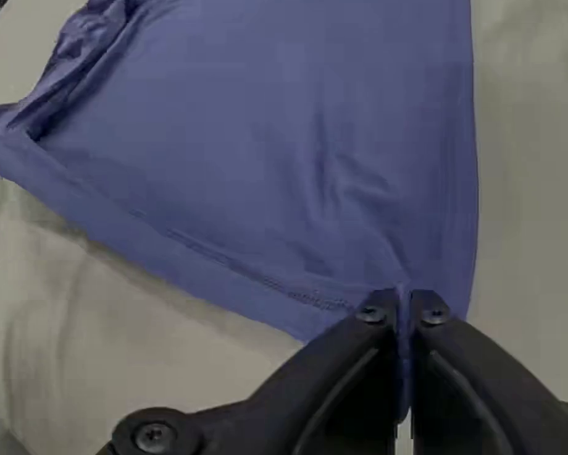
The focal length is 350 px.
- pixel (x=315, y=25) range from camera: 8 in
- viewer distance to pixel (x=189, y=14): 10 in
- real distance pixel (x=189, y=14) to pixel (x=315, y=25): 5 in
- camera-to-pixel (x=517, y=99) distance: 8 in
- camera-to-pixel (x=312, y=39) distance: 8 in
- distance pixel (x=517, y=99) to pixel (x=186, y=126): 9 in
